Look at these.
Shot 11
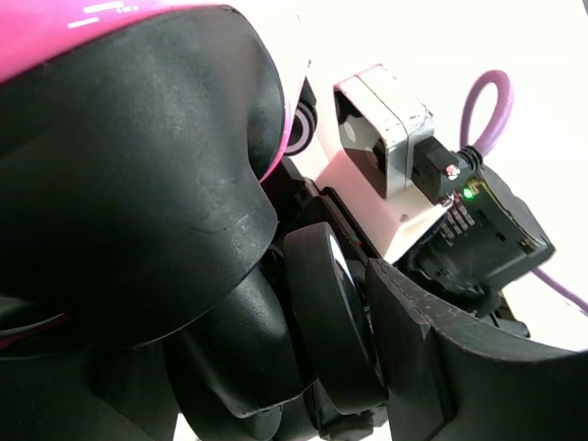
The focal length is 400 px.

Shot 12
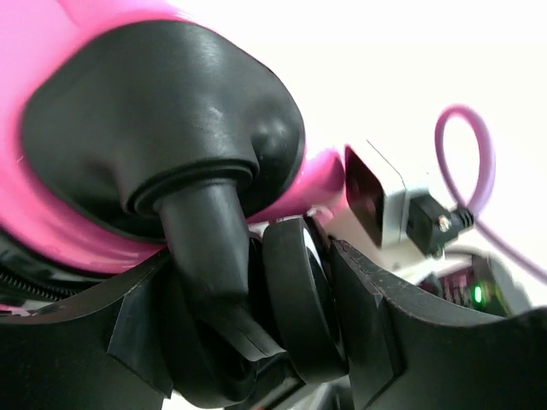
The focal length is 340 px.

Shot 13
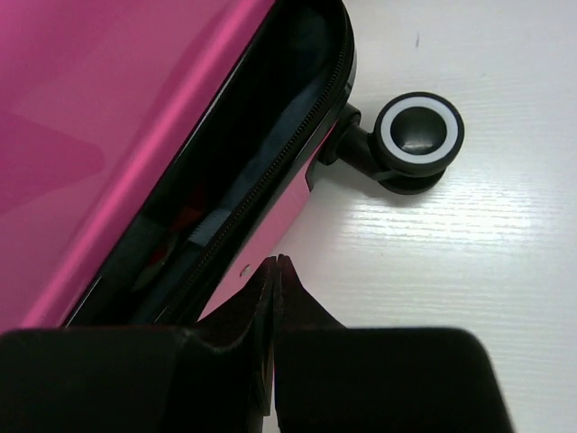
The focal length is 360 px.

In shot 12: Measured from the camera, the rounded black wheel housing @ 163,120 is 10.1 cm away.
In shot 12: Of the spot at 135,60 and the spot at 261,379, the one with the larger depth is the spot at 261,379.
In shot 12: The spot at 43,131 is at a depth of 11.1 cm.
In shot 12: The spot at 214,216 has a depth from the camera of 10.4 cm.
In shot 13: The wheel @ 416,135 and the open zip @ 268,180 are 11.6 cm apart.
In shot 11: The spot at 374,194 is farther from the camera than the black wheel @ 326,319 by 7.4 cm.
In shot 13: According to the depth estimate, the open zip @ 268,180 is 15.2 cm from the camera.
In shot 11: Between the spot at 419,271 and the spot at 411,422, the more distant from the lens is the spot at 419,271.
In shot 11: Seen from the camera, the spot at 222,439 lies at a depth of 11.8 cm.
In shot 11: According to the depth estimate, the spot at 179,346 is 10.1 cm from the camera.
